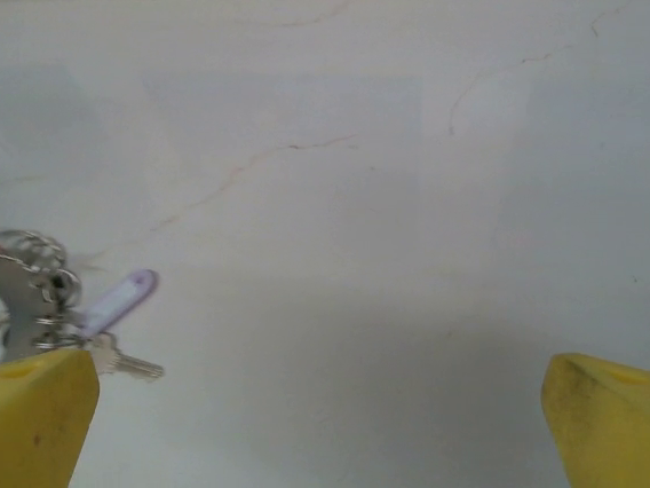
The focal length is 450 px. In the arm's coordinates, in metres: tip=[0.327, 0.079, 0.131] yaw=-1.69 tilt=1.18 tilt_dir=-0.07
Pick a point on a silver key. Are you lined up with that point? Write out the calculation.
Silver key: at (110, 361)
Going straight down, the gripper lands at: (356, 481)
Error right in the image ≈ -0.124 m
Error up in the image ≈ 0.056 m
Image right, in the arm's axes = (cos(yaw), sin(yaw)) = (cos(-1.69), sin(-1.69)) = (-0.119, -0.993)
Image up, in the arm's axes = (-sin(yaw), cos(yaw)) = (0.993, -0.119)
Move = error right × image right + error up × image up = -0.124 × (-0.119, -0.993) + 0.056 × (0.993, -0.119) = (0.070, 0.116) m
Target = tip + move = (0.327, 0.079) + (0.070, 0.116) = (0.397, 0.195) m
Length of the move = √(0.070² + 0.116²) = 0.135 m
Lined up (within 0.02 m)? 0.135 ≥ 0.02, so no
